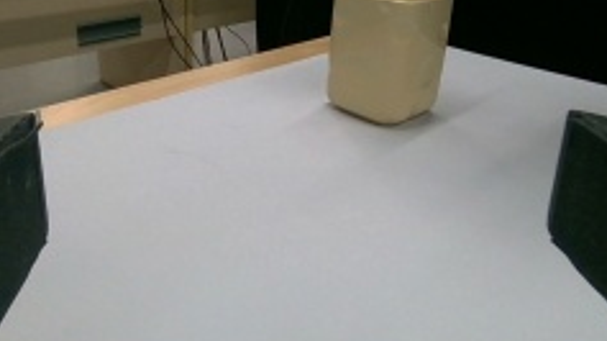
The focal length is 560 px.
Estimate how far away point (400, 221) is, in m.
0.346
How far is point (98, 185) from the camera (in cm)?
37.9
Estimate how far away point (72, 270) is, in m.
0.297
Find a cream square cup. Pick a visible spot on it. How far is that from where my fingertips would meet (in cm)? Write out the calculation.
Where the fingertips would meet: at (283, 139), depth: about 11.4 cm
Cream square cup: at (393, 14), depth: about 43.8 cm
Forward = object depth - fingertip depth = 43.8 - 11.4 = 32.4 cm
Right of the fingertips: about 11.4 cm
Down from the fingertips: about -7.7 cm
Straight-line distance = sqrt(forward^2 + right^2 + down^2) = sqrt(32.4^2 + 11.4^2 + (-7.7)^2) = 35.2 cm
